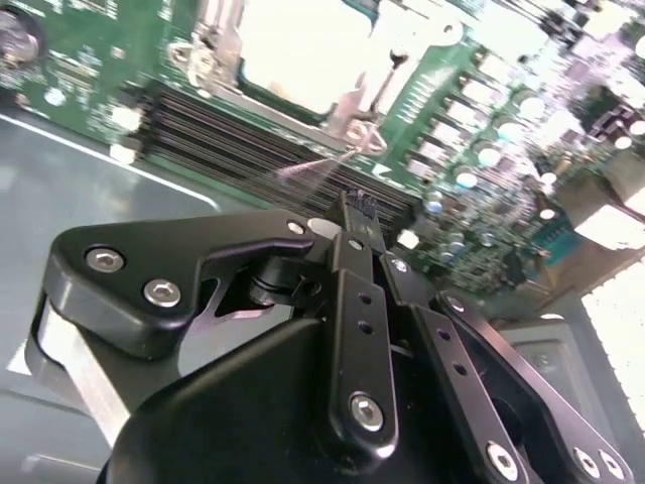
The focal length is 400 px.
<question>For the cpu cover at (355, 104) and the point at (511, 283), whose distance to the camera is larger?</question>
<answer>I'd go with the point at (511, 283).</answer>
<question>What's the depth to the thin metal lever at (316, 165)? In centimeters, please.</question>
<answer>Depth: 19.7 cm.</answer>
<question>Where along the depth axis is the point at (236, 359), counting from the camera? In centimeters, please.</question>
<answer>Its depth is about 7.1 cm.</answer>
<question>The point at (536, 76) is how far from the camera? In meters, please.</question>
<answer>I'd say 0.158 m.</answer>
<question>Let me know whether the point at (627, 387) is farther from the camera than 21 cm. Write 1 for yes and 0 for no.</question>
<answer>0</answer>
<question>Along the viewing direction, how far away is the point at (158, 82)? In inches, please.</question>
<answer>The depth is 7.0 in.</answer>
